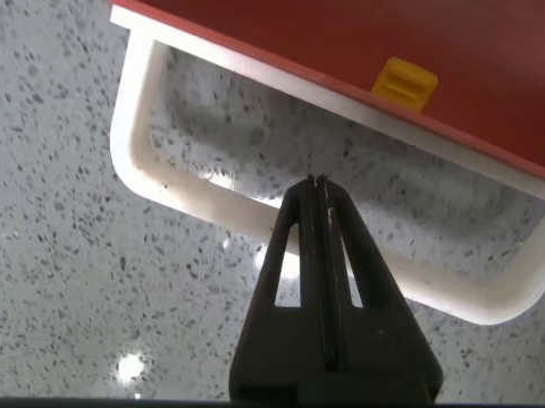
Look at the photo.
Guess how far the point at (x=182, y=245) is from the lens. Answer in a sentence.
The range from the camera to the point at (x=182, y=245) is 173 millimetres.
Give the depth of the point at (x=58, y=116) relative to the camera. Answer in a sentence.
The camera sees the point at (x=58, y=116) at a depth of 157 millimetres.
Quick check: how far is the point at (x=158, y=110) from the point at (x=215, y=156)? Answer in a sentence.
As the crow flies, the point at (x=158, y=110) to the point at (x=215, y=156) is 29 millimetres.
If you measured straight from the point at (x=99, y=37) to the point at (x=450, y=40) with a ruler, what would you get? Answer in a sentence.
Measured point to point, the point at (x=99, y=37) and the point at (x=450, y=40) are 131 millimetres apart.
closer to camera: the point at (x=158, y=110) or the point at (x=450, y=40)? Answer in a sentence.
Between the point at (x=450, y=40) and the point at (x=158, y=110), the nearer to the camera turns out to be the point at (x=450, y=40).
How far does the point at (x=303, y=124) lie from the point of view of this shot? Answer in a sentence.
In camera coordinates, the point at (x=303, y=124) has a depth of 149 millimetres.
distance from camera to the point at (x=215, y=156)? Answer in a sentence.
The estimated depth of the point at (x=215, y=156) from the camera is 157 millimetres.
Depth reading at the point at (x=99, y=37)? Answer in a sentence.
From the viewpoint of this photo, the point at (x=99, y=37) is 145 millimetres away.
